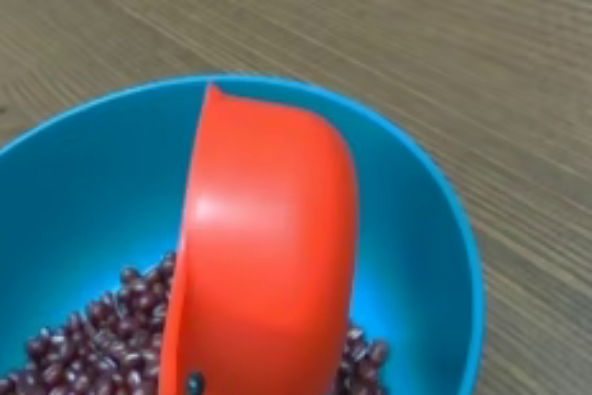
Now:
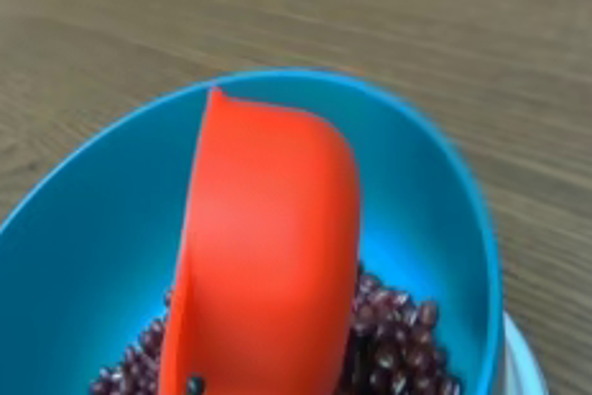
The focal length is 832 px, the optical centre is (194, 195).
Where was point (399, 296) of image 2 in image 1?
[353, 330]
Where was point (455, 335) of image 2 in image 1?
[403, 378]
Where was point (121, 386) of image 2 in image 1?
[60, 349]
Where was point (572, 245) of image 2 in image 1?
[517, 320]
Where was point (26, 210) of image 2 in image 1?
[11, 153]
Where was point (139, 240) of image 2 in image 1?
[111, 212]
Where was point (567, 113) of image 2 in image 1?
[538, 194]
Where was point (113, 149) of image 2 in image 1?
[113, 116]
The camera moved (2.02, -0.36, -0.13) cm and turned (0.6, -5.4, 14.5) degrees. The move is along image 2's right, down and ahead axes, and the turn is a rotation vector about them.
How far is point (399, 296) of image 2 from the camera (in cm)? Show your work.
Same point in image 1: (353, 330)
Lens distortion: small
Without the rotation = (353, 330) rotated by (-0.6, 5.4, -14.5) degrees = (466, 287)
Parallax in x = 466 - 399 = 67 px
Pixels from centre = 466 - 194 = 272 px
Depth = (focal length · move right - pixels from centre · move ahead) / parallax = (832 · 2.02 - 272 · (-0.13)) / 67 = (1680.64 - (-35.36)) / 67 = 1716 / 67 = 25.6 cm
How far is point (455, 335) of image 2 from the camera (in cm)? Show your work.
Same point in image 1: (403, 378)
Lens distortion: small
Without the rotation = (403, 378) rotated by (-0.6, 5.4, -14.5) degrees = (531, 323)
Parallax in x = 531 - 455 = 76 px
Pixels from centre = 531 - 194 = 337 px
Depth = (focal length · move right - pixels from centre · move ahead) / parallax = (832 · 2.02 - 337 · (-0.13)) / 76 = (1680.64 - (-43.81)) / 76 = 1724.45 / 76 = 22.7 cm
